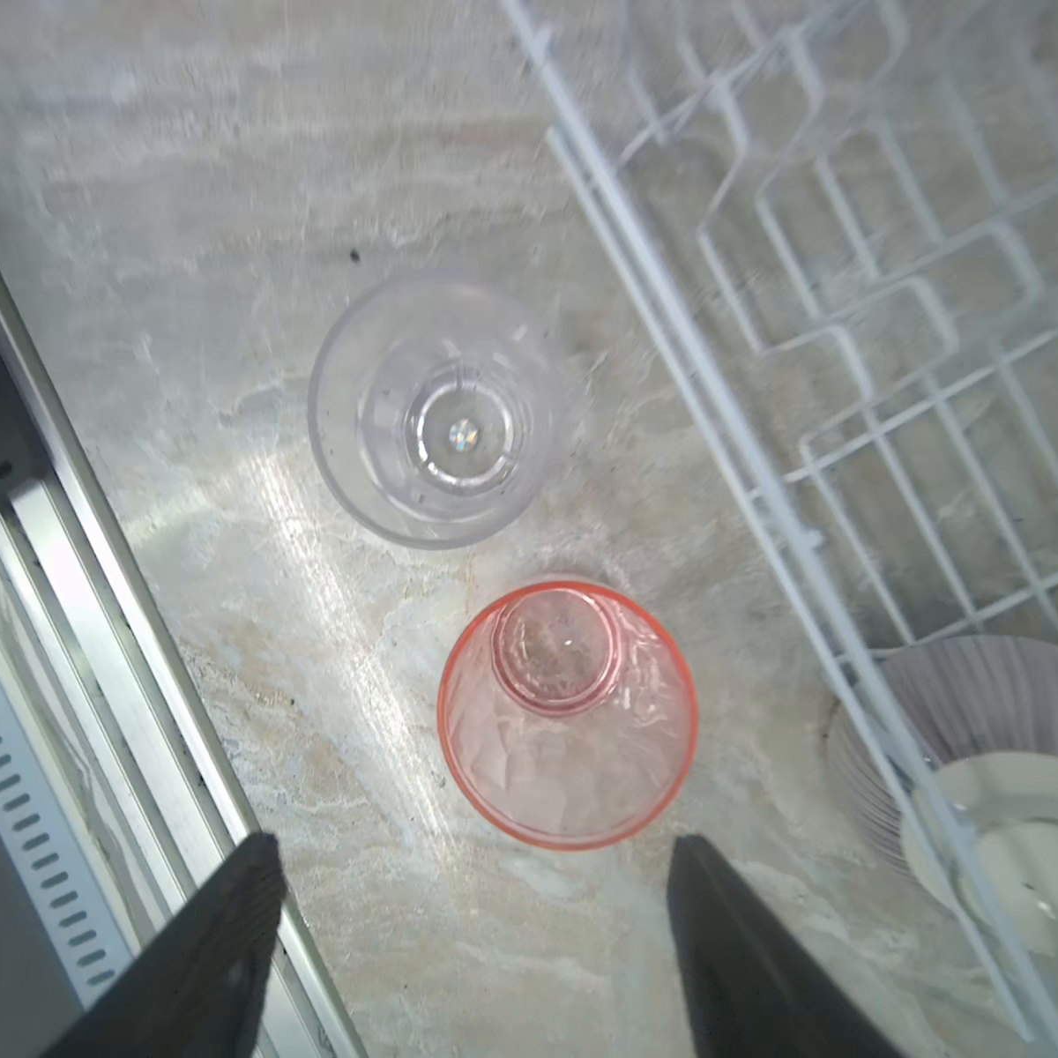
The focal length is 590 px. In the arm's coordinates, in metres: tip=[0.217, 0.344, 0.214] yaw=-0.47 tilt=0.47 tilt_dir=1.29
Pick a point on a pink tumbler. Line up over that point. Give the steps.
Pink tumbler: pixel (566, 715)
Spot straight below the gripper: (506, 637)
Gap right in the picture ≈ 0.029 m
Gap up in the picture ≈ -0.036 m
Picture right, in the arm's axes = (cos(yaw), sin(yaw)) = (cos(-0.47), sin(-0.47)) = (0.892, -0.453)
Picture up, in the arm's axes = (-sin(yaw), cos(yaw)) = (0.453, 0.892)
Move = gap right · picture right + gap up · picture up = 0.029 · (0.892, -0.453) + (-0.036) · (0.453, 0.892) = (0.010, -0.045) m
Goal = tip + move = (0.217, 0.344) + (0.010, -0.045) = (0.227, 0.299) m
Length of the move = √(0.010² + (-0.045)²) = 0.046 m
Lined up already (within 0.02 m)? 0.046 ≥ 0.02, so no
